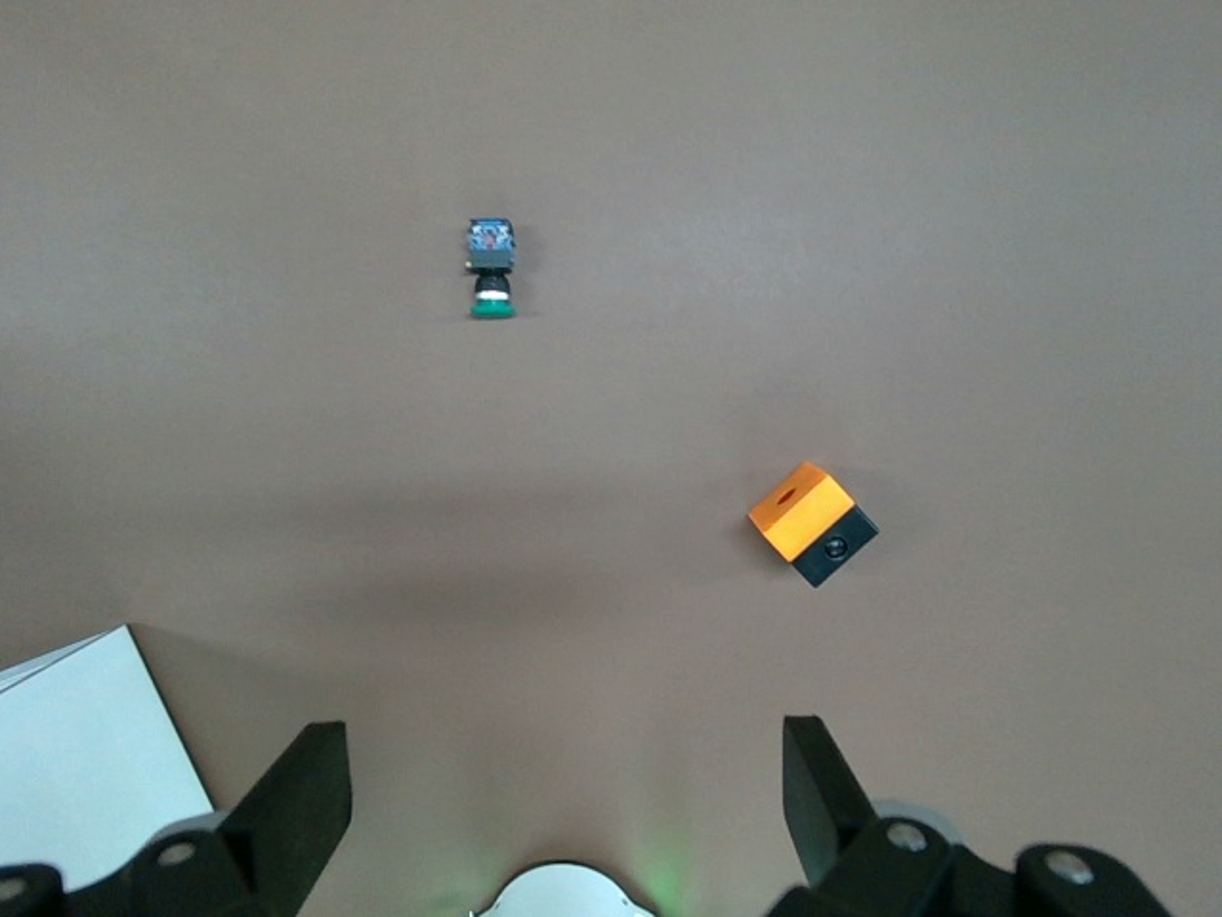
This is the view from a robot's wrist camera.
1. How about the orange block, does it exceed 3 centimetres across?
yep
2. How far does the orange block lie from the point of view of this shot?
approx. 59.0 centimetres
